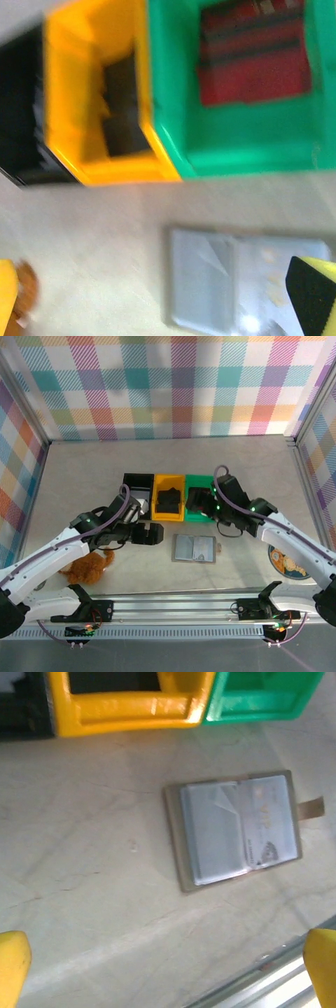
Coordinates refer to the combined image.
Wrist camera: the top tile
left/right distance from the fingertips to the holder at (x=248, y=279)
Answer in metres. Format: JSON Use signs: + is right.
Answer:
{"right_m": 0.085}
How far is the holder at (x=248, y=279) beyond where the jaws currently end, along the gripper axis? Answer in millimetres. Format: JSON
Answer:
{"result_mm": 102}
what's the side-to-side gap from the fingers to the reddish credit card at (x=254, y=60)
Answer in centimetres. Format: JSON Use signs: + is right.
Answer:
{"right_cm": 9.2}
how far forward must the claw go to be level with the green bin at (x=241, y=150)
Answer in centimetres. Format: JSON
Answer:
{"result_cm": 12.8}
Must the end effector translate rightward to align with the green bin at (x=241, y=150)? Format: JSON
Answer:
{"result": true}
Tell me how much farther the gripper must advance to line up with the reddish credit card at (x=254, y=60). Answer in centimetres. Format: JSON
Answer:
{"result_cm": 19.0}
